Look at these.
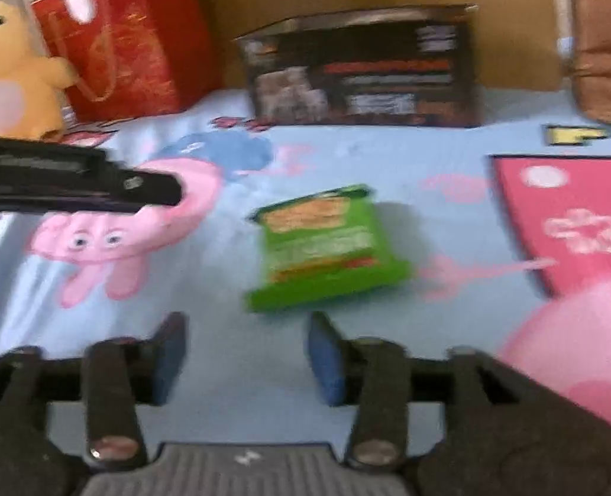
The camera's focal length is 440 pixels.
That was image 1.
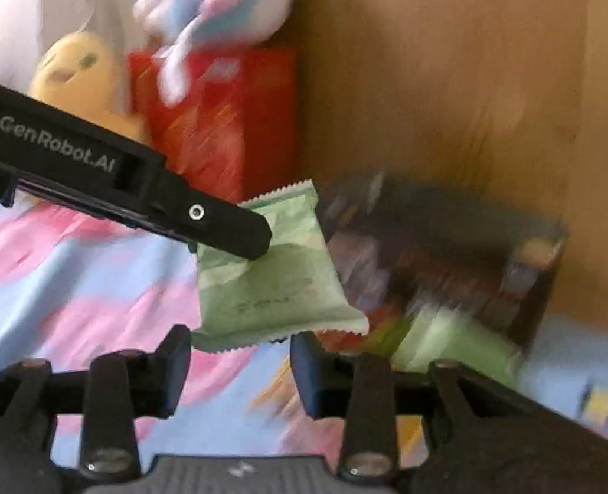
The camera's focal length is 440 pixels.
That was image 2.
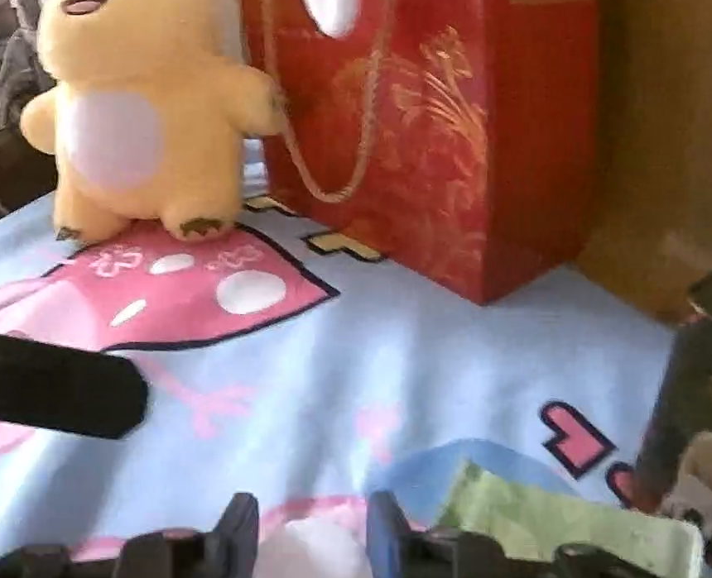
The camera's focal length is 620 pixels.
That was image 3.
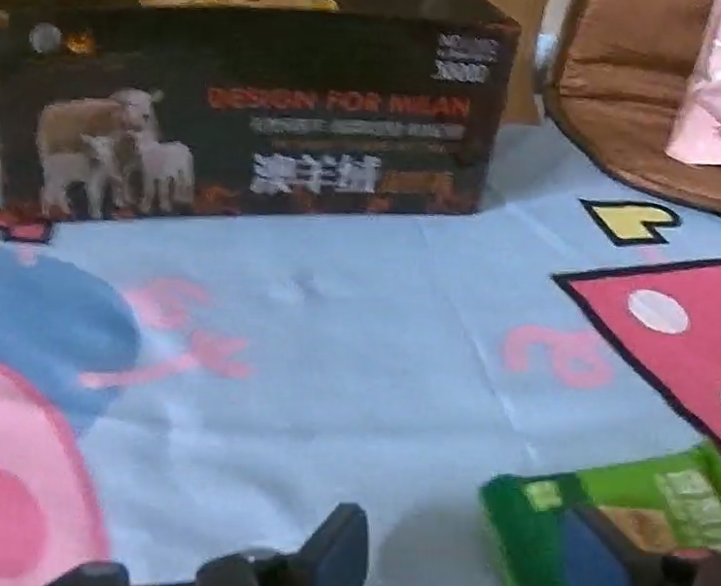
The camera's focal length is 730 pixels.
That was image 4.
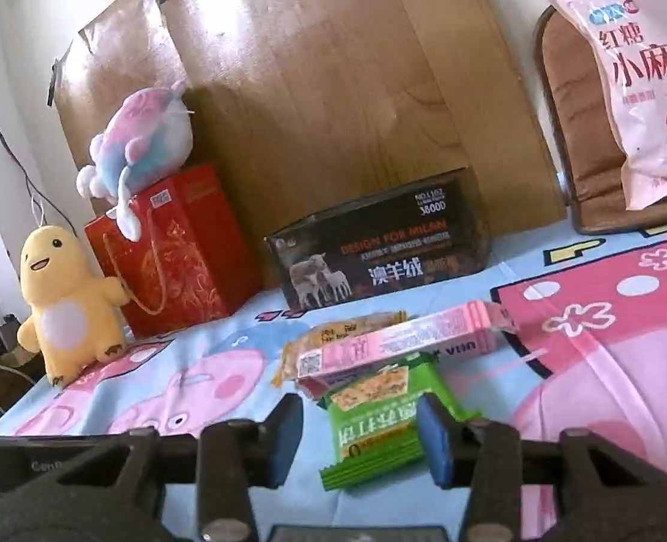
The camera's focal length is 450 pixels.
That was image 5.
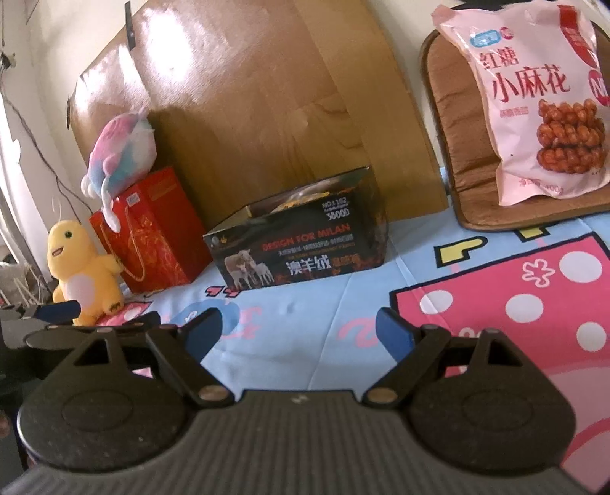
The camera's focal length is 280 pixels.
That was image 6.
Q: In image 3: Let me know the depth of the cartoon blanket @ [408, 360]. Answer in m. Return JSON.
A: {"answer_m": 0.272}
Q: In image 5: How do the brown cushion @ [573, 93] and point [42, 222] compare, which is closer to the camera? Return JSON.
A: {"answer": "brown cushion @ [573, 93]"}
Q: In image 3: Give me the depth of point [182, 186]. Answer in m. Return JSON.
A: {"answer_m": 0.362}
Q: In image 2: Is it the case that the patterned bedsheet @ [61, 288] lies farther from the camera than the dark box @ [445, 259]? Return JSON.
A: {"answer": true}
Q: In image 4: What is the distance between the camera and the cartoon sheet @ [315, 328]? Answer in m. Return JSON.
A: {"answer_m": 0.234}
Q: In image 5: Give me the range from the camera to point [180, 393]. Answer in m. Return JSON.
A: {"answer_m": 0.354}
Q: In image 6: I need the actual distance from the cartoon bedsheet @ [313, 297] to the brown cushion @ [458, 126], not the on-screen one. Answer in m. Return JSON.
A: {"answer_m": 0.256}
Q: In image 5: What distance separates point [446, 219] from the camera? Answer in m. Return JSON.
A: {"answer_m": 0.344}
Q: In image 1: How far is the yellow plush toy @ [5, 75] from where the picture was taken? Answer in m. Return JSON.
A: {"answer_m": 0.412}
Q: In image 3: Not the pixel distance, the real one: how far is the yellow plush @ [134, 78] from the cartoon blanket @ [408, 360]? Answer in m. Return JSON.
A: {"answer_m": 0.220}
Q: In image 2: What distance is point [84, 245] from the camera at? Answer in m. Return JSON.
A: {"answer_m": 0.391}
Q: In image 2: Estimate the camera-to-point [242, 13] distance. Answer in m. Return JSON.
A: {"answer_m": 0.391}
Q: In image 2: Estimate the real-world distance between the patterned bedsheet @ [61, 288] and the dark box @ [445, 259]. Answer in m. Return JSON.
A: {"answer_m": 0.308}
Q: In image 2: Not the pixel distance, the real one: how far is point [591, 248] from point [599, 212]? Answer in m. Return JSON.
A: {"answer_m": 0.034}
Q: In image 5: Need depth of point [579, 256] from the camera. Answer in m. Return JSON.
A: {"answer_m": 0.299}
